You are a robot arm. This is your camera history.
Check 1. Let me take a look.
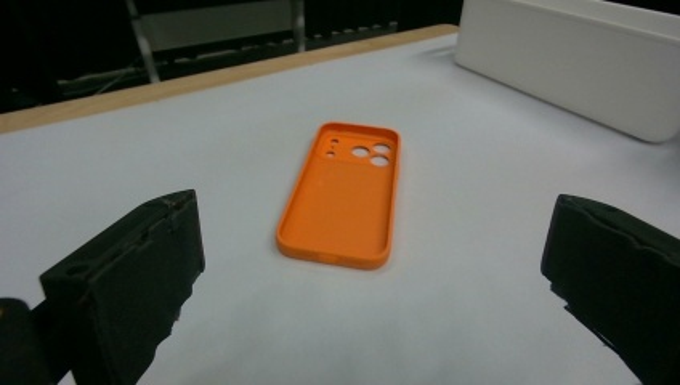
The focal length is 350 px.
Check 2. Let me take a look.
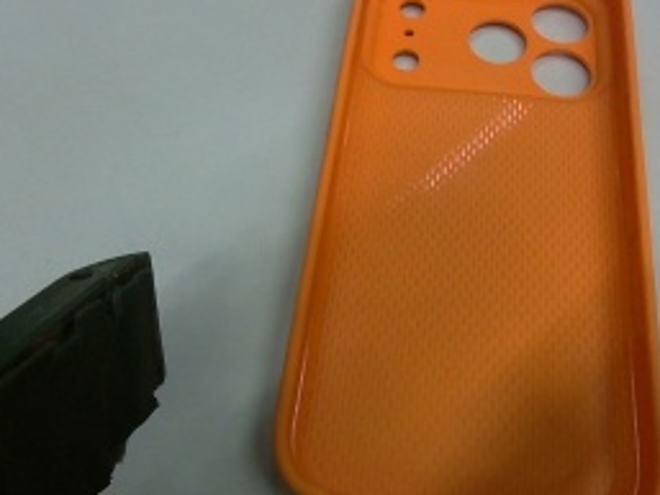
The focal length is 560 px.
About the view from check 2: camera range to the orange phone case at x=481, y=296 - 12.4cm
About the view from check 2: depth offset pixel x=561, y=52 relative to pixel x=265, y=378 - 3.2cm
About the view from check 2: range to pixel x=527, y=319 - 12.1cm
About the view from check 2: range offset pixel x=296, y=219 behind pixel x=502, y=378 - 2.3cm
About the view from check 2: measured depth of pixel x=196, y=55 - 16.6cm
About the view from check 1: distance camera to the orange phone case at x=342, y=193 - 26.9cm
